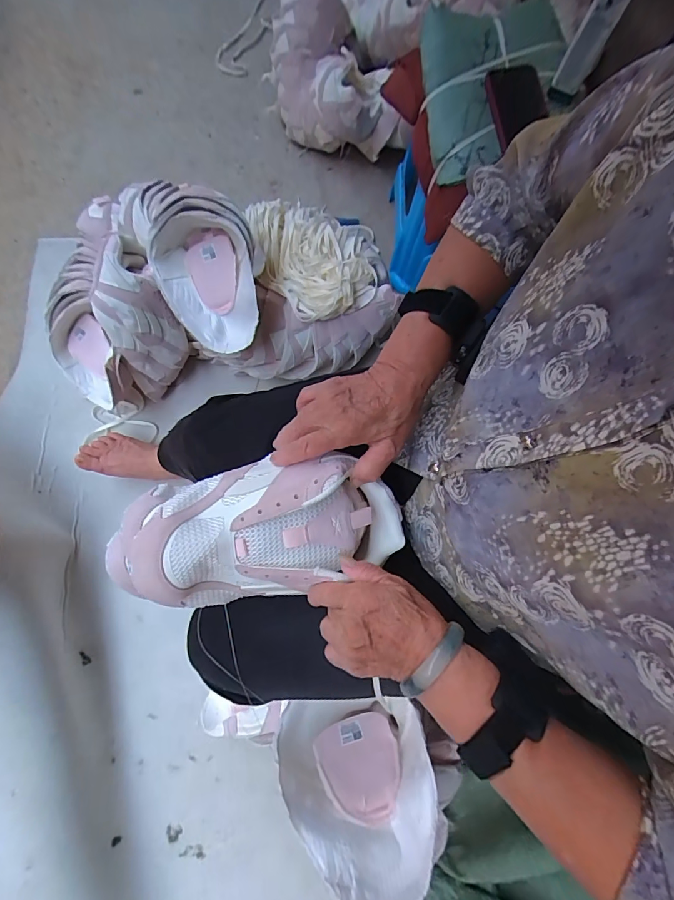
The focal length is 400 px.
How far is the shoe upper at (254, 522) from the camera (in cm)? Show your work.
Edge pixels: (105, 552), (400, 511)
Real size ≈ 27.1 cm
Size in the image = √((400 - 105)² + (552 - 511)²) = 298 px
Distance from the camera = focal length × real size / size in the image = 400 × 27.1 / 298 = 36.4 cm
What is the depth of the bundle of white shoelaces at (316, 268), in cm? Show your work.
Edge pixels: (253, 269), (386, 270)
Real size ≈ 24.7 cm
Size in the image = √((386 - 253)² + (270 - 269)²) = 133 px
Distance from the camera = focal length × real size / size in the image = 400 × 24.7 / 133 = 74.3 cm
